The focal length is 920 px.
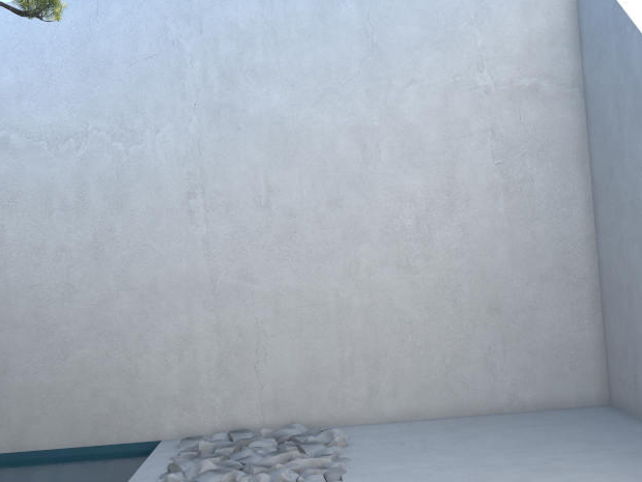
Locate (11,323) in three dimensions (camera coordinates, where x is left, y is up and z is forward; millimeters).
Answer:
(1904, -508, 5510)

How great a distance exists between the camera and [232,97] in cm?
557

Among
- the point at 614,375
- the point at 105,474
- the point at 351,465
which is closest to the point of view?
the point at 351,465

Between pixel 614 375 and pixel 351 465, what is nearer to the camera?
pixel 351 465

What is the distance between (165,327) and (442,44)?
238 cm

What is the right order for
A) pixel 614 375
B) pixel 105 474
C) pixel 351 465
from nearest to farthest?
pixel 351 465 < pixel 105 474 < pixel 614 375

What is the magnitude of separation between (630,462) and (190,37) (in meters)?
3.42

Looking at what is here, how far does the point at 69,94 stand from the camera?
5555 mm

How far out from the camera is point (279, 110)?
18.3ft

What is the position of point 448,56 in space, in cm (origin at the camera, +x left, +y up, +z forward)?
(-76, 109, 560)

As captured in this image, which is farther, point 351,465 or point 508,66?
point 508,66

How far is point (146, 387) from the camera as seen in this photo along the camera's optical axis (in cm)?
551

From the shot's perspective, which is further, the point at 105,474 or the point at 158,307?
the point at 158,307

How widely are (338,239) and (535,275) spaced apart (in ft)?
3.92

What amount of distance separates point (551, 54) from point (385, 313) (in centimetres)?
182

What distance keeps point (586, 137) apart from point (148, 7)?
273cm

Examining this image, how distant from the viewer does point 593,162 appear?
5516mm

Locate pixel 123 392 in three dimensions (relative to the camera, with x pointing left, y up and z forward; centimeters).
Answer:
(121, -93, 551)

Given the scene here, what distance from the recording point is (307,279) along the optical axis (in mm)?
5545

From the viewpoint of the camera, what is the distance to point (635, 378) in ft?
16.7

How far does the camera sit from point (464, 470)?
4.16 meters

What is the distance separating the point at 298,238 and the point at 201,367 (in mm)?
981

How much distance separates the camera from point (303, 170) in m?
5.56
